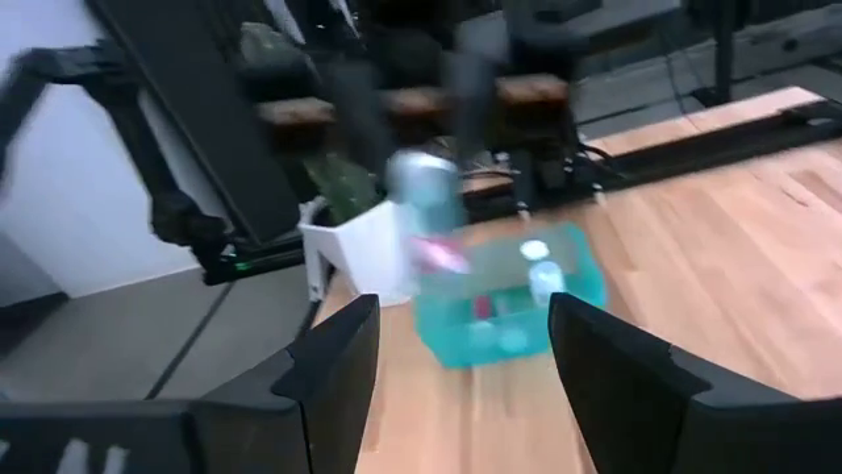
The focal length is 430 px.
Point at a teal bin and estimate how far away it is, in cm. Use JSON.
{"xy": [469, 341], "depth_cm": 41.4}
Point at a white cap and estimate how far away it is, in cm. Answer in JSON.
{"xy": [533, 249], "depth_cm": 45.9}
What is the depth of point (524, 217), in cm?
61.3
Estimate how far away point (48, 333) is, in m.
2.895
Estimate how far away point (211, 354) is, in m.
2.077
